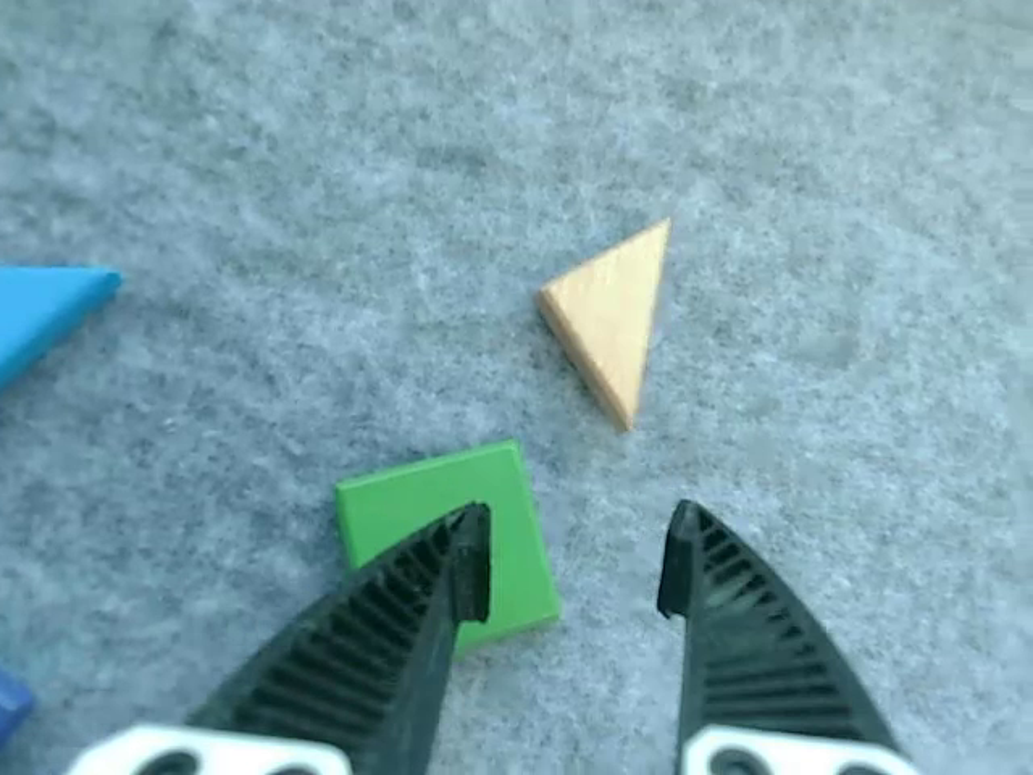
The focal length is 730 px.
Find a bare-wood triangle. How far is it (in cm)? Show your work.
Location: (612, 330)
Edge pixels: (540, 305), (652, 326)
Apparent size = √((652 - 540)² + (326 - 305)²) = 114 px
Real size ≈ 2.4 cm
Distance = focal length · real size / apparent size = 730 · 2.4 / 114 = 15.4 cm
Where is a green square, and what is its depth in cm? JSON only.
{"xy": [518, 557], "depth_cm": 13.7}
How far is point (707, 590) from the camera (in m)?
0.099
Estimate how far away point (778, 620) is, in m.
0.094
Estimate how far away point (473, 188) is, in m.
0.159
